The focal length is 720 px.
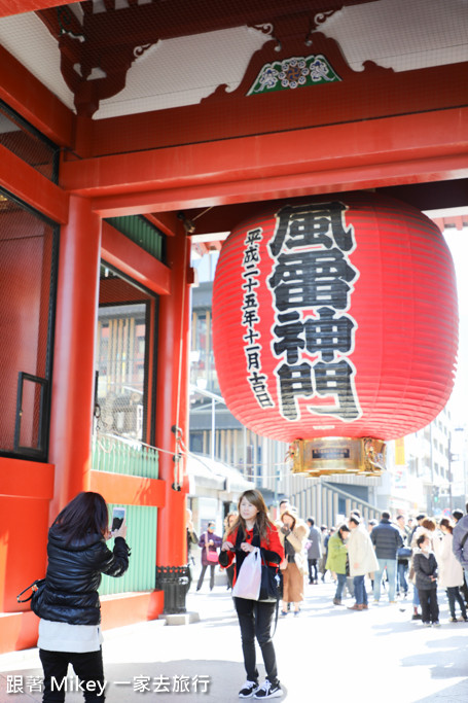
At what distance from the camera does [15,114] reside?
21.8ft

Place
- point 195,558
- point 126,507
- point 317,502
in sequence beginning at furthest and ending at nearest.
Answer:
1. point 317,502
2. point 195,558
3. point 126,507

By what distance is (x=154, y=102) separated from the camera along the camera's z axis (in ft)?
23.6

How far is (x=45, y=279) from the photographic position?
7125 millimetres

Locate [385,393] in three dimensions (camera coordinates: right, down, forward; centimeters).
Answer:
(125, 35, 593)

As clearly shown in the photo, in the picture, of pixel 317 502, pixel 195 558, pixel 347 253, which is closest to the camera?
pixel 347 253

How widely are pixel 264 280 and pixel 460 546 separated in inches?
112

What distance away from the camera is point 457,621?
376 inches

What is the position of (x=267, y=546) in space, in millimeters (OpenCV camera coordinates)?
(230, 1319, 4867)

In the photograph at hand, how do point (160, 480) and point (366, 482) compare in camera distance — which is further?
point (366, 482)

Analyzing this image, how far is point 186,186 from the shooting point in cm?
699

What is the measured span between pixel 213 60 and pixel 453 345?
359 cm

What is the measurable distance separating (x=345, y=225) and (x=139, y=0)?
291cm

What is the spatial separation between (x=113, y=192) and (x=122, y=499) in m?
3.49

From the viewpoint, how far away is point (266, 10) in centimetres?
663

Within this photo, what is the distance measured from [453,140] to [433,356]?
1.84m

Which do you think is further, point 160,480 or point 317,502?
point 317,502

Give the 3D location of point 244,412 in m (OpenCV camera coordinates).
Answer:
(0.09, 0.55, 6.55)

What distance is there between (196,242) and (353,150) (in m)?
4.50

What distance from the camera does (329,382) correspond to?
5.77m

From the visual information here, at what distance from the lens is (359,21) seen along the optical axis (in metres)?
6.57

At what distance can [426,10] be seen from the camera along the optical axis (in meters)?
6.31

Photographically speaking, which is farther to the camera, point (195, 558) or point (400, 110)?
point (195, 558)
